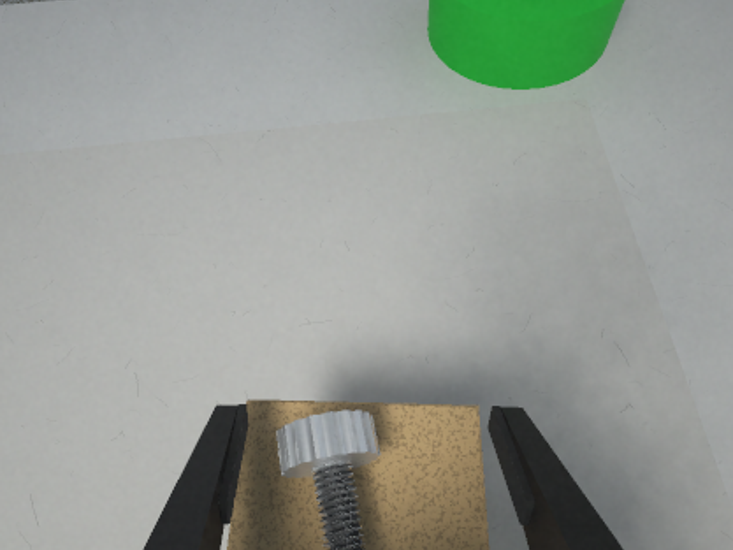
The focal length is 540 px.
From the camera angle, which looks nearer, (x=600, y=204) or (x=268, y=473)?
(x=268, y=473)

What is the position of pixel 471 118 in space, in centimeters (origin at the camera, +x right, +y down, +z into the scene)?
(6.2, -9.3, 32.2)

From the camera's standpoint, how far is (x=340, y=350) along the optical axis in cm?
25.9

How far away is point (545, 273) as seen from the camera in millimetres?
273

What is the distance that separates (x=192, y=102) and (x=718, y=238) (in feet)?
1.012

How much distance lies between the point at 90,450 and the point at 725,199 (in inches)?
13.16

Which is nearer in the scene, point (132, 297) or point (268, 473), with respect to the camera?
point (268, 473)

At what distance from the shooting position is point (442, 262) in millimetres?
278

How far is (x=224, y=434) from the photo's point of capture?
0.396 feet

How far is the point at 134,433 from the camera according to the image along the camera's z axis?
0.246 meters

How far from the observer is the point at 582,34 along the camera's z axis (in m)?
0.303

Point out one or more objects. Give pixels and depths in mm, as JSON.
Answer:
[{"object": "box", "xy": [396, 498], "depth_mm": 138}, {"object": "bolt", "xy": [331, 464], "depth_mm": 126}]

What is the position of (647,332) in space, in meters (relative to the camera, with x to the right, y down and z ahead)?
(0.128, 0.026, 0.256)

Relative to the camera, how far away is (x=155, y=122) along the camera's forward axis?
1.108 feet

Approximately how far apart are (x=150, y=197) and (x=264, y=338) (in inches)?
4.57

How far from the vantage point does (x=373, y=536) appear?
0.134 metres

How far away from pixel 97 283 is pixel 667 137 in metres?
0.322
